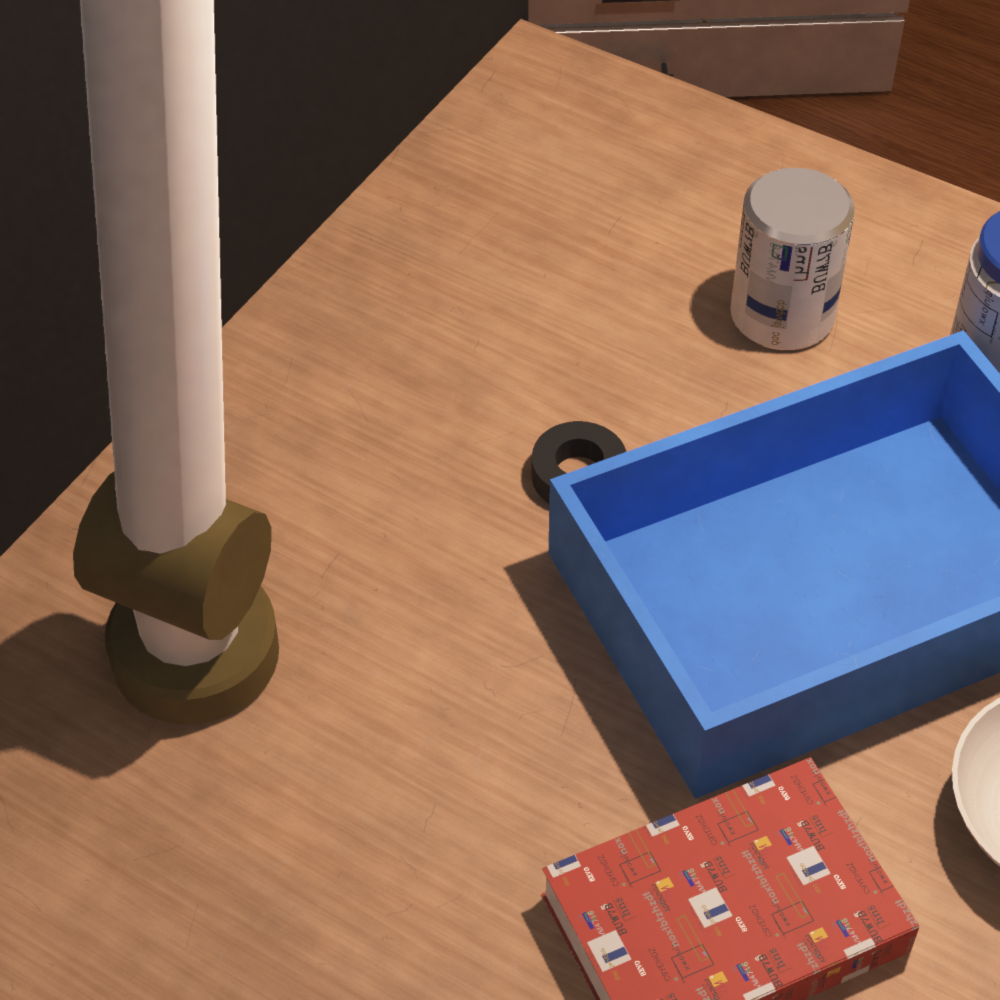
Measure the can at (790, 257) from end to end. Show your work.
Real span ≈ 12.5 cm
Opposite edges: (775, 348), (805, 168)
Span in pixels = √((805 - 775)² + (348 - 168)²) = 182 px
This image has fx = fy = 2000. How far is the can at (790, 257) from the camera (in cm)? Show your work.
Depth = focal length × real span / span in pixels = 2000 × 12.5 / 182 = 137.4 cm
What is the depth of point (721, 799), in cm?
114.1
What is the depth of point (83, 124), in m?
1.17
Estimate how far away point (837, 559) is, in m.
1.28
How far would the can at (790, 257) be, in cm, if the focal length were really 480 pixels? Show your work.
Depth = focal length × real span / span in pixels = 480 × 12.5 / 182 = 33.0 cm
